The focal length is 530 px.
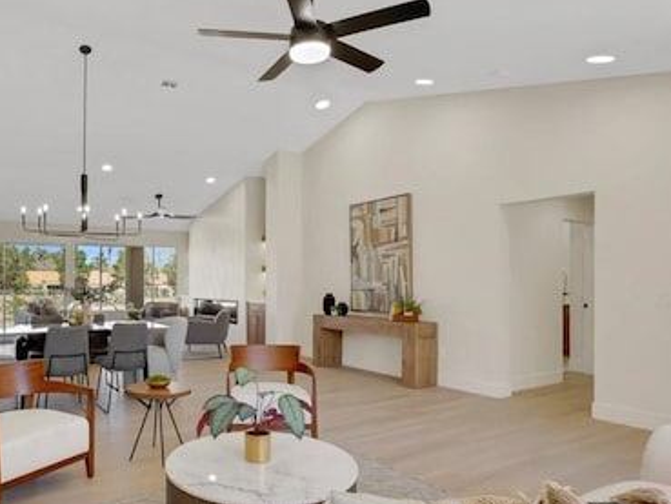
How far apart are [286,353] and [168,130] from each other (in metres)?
4.34

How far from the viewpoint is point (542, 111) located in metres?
5.97

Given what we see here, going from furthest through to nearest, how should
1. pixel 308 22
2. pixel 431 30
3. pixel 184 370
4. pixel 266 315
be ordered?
pixel 266 315 > pixel 184 370 > pixel 431 30 > pixel 308 22

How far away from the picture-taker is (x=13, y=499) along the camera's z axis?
9.41ft

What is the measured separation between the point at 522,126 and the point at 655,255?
1.84 meters

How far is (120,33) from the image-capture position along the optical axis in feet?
15.4

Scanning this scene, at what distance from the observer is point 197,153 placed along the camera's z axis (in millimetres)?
8227

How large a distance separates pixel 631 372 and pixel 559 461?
161 cm

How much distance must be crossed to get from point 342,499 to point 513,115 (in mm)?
5926

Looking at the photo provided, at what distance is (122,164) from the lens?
817 cm

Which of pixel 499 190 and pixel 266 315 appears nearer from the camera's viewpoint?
pixel 499 190

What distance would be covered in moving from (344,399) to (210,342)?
350cm

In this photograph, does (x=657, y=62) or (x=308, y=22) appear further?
(x=657, y=62)

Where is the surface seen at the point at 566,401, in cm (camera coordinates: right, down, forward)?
(243, 162, 615)

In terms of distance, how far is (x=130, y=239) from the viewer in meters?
11.2

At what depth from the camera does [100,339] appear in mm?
5831

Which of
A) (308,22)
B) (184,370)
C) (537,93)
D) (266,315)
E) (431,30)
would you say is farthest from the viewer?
(266,315)

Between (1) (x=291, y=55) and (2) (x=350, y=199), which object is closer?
(1) (x=291, y=55)

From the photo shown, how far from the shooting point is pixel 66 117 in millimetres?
6396

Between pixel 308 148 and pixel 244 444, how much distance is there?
6505 mm

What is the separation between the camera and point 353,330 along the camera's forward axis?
7.28 metres

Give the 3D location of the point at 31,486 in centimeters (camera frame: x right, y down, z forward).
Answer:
(-195, 151, 307)

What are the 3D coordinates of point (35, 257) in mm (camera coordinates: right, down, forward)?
(-6187, 98, 10080)
